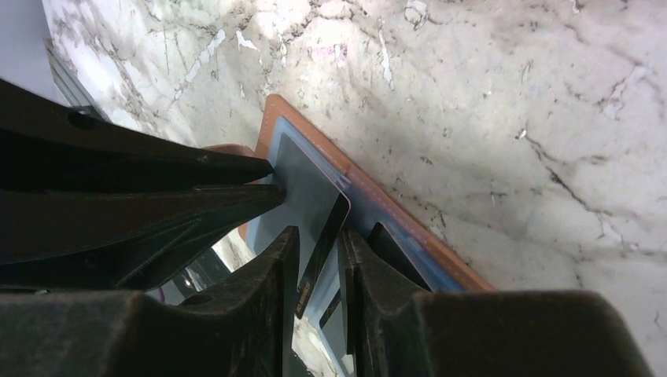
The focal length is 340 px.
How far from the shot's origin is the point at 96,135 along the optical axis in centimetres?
12.1

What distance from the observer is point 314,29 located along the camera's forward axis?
0.443ft

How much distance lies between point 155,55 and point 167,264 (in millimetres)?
172

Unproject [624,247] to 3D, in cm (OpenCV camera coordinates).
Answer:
(7.2, 1.4, 8.4)

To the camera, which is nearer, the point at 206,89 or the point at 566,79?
the point at 566,79

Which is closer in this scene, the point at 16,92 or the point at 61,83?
the point at 16,92

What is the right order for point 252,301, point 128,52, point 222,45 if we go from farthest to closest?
point 128,52
point 222,45
point 252,301

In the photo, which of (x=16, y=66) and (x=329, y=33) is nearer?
(x=329, y=33)

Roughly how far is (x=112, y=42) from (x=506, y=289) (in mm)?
369

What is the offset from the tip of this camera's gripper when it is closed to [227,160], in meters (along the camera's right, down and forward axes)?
(-0.042, -0.032, 0.004)

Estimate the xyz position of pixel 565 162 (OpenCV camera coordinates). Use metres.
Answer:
(0.060, -0.007, 0.088)

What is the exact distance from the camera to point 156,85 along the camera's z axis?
26.6 cm

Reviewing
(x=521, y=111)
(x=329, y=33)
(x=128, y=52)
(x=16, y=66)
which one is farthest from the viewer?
(x=16, y=66)

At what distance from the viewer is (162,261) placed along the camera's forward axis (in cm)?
15.8

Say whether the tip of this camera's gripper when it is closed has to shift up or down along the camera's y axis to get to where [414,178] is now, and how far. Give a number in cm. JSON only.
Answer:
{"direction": "up", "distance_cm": 2.3}

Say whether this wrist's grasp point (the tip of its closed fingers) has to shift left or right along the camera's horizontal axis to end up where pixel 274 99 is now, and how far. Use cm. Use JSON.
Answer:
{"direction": "left", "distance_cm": 2.3}

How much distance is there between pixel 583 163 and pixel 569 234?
0.79 inches

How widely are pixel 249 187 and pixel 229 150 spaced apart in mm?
54

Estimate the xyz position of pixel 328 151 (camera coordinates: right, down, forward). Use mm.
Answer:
(-3, -17, 147)

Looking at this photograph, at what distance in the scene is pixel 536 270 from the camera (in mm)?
101

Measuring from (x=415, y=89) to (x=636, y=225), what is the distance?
69 millimetres

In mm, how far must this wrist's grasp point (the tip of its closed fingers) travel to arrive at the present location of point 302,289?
50

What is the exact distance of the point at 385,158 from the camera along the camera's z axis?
129mm

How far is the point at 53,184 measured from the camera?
4.82 inches

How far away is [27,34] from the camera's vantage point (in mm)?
508

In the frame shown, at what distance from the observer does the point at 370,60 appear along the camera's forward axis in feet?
0.395

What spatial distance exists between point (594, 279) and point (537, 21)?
0.226ft
